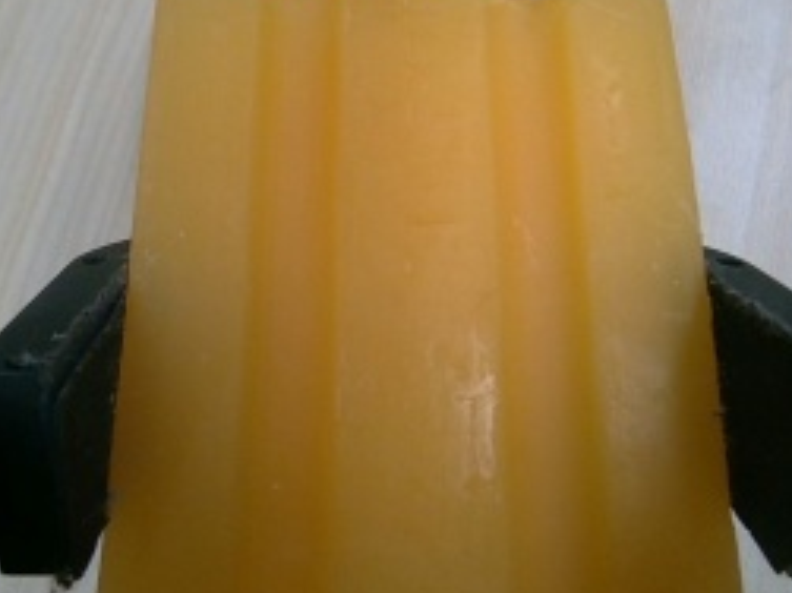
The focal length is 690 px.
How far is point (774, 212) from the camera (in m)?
0.193
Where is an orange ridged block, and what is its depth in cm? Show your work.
Position in the image: (421, 427)
Edges: (130, 294), (705, 294)
Apparent size = 705 - 130 = 575 px
True size ≈ 6.5 cm
Distance = focal length * true size / apparent size = 690 * 6.5 / 575 = 7.8 cm
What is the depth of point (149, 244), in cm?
7.8
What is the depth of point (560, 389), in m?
0.074
